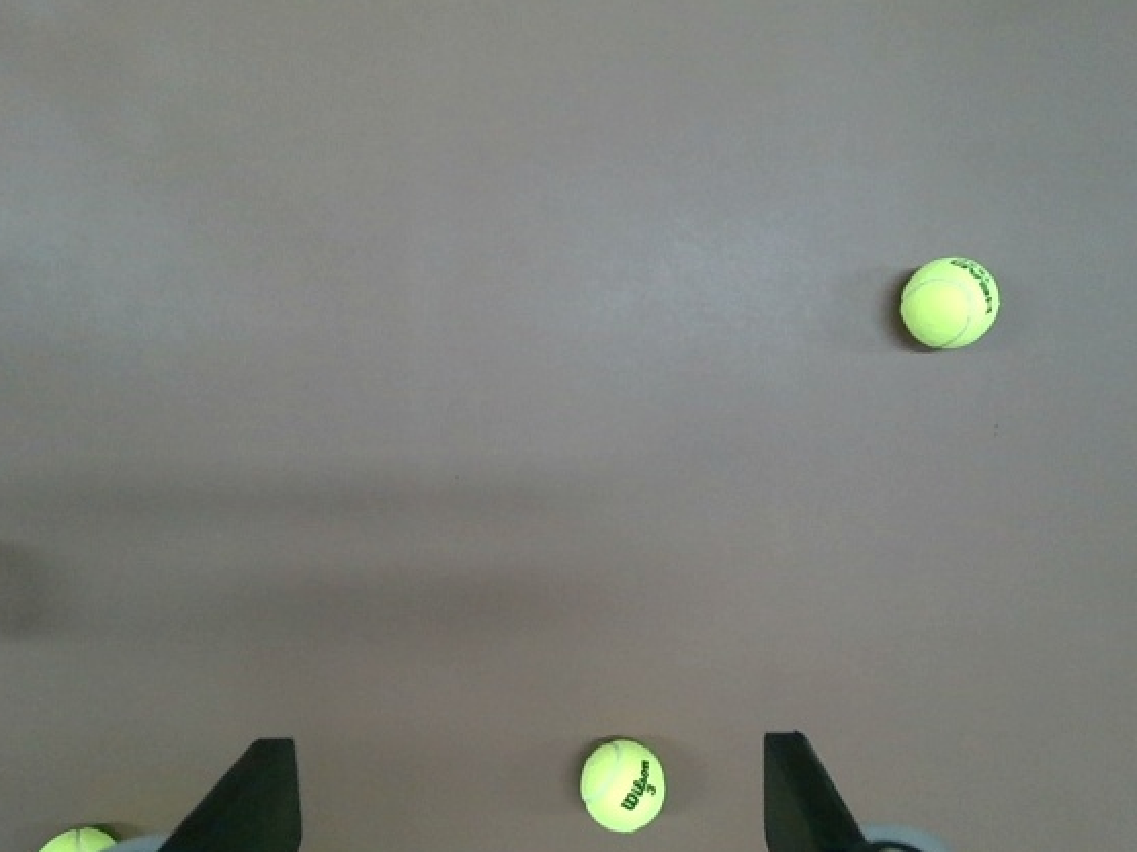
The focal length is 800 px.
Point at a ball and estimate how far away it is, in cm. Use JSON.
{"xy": [951, 295], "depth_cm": 56.5}
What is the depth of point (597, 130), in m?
0.608
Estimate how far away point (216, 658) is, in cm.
66.4
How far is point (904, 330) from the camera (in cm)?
62.5
